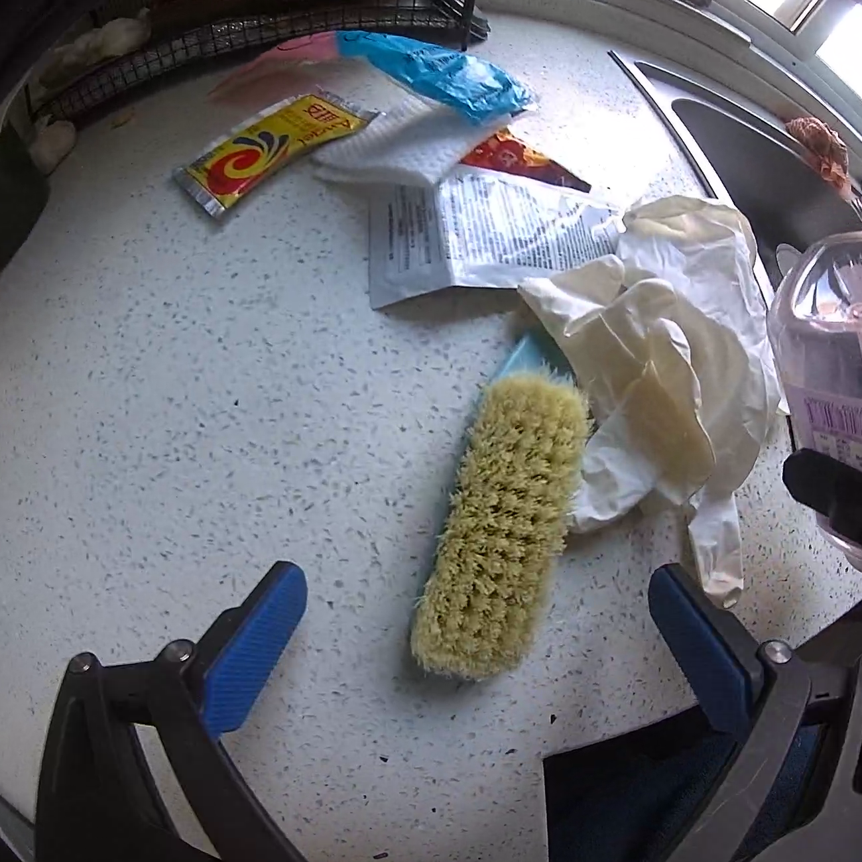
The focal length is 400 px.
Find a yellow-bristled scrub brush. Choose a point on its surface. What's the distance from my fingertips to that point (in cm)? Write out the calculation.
Where the fingertips would meet: at (473, 549), depth ~ 13.1 cm
Yellow-bristled scrub brush: at (481, 606), depth ~ 9.4 cm
Forward = object depth - fingertip depth = 9.4 - 13.1 = -3.7 cm
Right of the fingertips ~ 0.2 cm
Down from the fingertips ~ 0.5 cm
Total distance = sqrt(forward**2 + right**2 + down**2) = sqrt((-3.7)**2 + 0.2**2 + 0.5**2) = 3.7 cm
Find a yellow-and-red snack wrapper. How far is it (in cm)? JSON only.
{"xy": [278, 136], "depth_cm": 13.8}
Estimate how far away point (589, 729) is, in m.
0.116
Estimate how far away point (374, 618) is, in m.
0.114
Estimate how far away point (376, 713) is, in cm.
10.7
